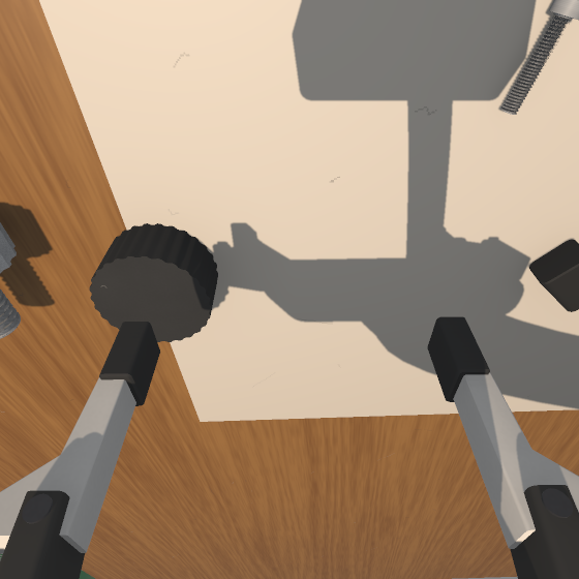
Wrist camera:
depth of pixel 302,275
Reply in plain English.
Relative to the camera, pixel 302,275 sits at a depth of 198 millimeters.

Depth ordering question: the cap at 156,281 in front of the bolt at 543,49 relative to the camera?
no

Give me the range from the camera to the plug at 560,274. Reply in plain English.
The distance from the camera to the plug at 560,274 is 178 millimeters.

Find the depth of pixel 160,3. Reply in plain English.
From the lens, pixel 160,3 is about 123 millimeters away.

